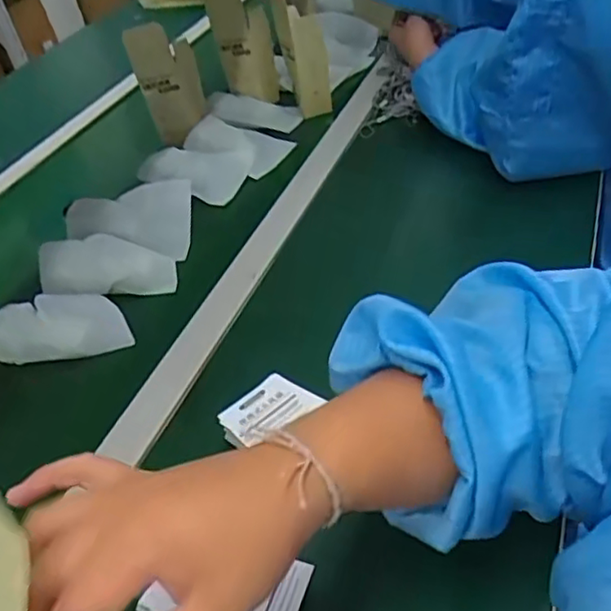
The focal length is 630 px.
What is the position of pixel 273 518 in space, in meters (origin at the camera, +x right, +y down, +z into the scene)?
(-0.013, 0.087, 0.257)

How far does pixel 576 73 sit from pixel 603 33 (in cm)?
3.9

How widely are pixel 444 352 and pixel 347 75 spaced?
2.478 ft

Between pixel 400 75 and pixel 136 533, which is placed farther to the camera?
pixel 400 75

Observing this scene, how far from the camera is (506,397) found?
0.303 meters

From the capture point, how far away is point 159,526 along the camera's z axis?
24.4 cm

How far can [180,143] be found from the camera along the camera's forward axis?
86.3cm

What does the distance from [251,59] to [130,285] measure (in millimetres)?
420

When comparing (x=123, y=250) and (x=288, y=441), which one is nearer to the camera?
(x=288, y=441)

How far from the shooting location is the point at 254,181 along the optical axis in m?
0.775

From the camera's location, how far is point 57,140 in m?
0.890

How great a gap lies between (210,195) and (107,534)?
0.552 m

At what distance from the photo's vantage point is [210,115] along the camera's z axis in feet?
2.757

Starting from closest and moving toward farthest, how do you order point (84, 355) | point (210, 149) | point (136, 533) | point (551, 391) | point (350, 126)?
point (136, 533) → point (551, 391) → point (84, 355) → point (210, 149) → point (350, 126)

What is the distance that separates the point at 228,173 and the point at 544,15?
1.282ft

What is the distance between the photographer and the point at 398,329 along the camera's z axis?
31.4 centimetres

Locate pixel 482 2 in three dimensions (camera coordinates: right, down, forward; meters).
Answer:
(0.239, -0.409, 0.847)

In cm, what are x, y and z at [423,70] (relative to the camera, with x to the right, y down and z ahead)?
(14.2, -28.3, 75.4)

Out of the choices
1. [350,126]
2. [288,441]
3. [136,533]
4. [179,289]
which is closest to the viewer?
[136,533]

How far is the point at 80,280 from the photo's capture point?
2.076 feet

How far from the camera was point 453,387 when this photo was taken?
286 mm

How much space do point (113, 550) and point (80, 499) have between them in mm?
39

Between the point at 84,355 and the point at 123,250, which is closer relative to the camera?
the point at 84,355
